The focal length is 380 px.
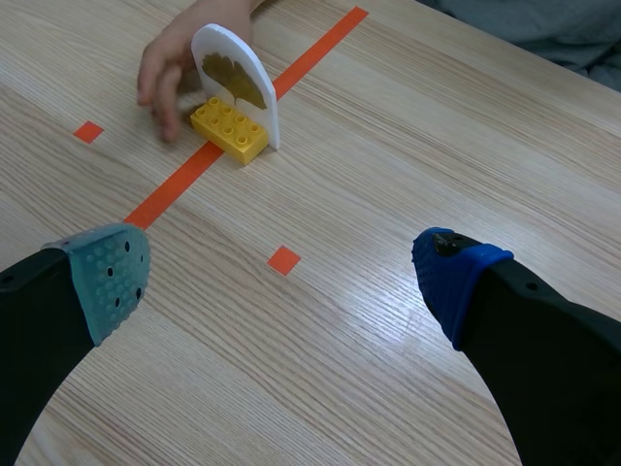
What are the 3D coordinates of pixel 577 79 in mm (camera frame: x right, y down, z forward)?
(310, -180, 444)

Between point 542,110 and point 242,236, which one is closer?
point 242,236

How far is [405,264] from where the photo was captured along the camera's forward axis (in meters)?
0.314

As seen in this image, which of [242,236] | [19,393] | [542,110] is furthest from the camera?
[542,110]

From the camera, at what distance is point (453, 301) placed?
101 millimetres

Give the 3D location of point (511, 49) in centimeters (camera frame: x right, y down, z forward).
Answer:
(23.9, -22.2, 45.8)

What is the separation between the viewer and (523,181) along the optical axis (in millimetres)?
366

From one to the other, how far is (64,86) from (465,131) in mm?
402

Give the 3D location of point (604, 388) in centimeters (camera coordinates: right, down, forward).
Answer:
(4.7, 2.6, 6.1)

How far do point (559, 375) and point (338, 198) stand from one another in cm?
27.4

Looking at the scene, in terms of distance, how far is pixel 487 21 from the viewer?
599 mm

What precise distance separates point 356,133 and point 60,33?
1.097ft

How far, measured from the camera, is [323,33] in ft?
1.440

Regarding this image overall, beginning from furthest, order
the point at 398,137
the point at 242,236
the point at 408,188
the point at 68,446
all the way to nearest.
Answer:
1. the point at 398,137
2. the point at 408,188
3. the point at 242,236
4. the point at 68,446

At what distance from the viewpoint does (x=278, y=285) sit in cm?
29.5

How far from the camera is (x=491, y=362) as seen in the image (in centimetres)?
9.1

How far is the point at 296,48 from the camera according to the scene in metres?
0.423

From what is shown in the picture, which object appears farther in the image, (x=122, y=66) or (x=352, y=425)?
(x=122, y=66)

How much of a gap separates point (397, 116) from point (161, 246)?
0.260 m

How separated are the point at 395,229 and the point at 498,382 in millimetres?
243

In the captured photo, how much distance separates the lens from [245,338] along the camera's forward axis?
0.274 meters

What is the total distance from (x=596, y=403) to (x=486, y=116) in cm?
39.5

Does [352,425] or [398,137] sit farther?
[398,137]
